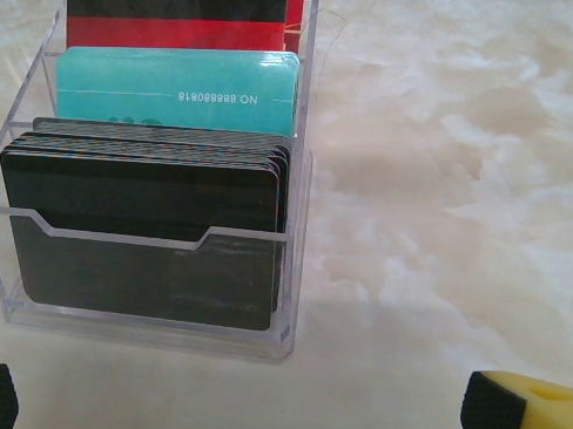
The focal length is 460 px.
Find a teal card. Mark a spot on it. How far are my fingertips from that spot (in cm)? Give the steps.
Where the fingertips would meet: pixel (238, 391), depth ≈ 9.4 cm
Teal card: pixel (211, 89), depth ≈ 15.6 cm
Ahead = object depth − fingertip depth = 15.6 − 9.4 = 6.2 cm
Right of the fingertips ≈ -0.8 cm
Down from the fingertips ≈ -7.9 cm
Total distance = √(ahead² + right² + down²) = √(6.2² + (-0.8)² + (-7.9)²) = 10.1 cm
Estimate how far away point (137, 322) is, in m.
0.165
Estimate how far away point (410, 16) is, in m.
0.273
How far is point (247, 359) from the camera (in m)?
0.154
